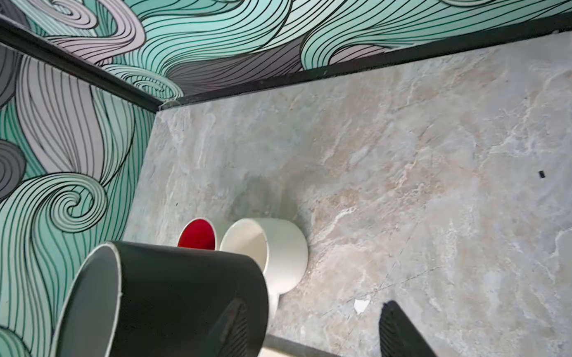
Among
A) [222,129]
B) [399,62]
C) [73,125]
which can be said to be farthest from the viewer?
[73,125]

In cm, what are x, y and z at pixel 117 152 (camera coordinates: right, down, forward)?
(-39.6, -6.0, 70.0)

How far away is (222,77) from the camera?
22.95 inches

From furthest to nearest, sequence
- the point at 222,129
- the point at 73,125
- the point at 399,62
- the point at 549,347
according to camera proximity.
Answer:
the point at 73,125 → the point at 222,129 → the point at 399,62 → the point at 549,347

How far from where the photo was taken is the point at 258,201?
1.552 ft

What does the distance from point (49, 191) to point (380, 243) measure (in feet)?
2.107

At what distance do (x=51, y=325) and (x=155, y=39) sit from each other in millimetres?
564

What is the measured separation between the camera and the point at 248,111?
21.11 inches

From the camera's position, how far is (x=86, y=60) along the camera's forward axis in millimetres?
613

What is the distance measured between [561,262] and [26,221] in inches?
32.21

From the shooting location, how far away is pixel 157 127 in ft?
2.303

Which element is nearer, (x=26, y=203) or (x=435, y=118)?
(x=435, y=118)

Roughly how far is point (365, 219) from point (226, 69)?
385 millimetres

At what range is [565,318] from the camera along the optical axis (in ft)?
0.786

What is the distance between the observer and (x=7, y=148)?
1.820 feet

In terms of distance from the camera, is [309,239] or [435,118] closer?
[435,118]

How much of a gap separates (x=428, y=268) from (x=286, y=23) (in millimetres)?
368

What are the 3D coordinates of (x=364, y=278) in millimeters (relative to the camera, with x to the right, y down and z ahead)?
(100, 115, 349)

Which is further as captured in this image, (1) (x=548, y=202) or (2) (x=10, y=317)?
(2) (x=10, y=317)

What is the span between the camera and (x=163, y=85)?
0.665 m

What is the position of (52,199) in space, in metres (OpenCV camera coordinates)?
(-0.463, 0.036, 0.610)

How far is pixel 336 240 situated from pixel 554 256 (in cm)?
22.8

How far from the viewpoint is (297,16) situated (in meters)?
0.393
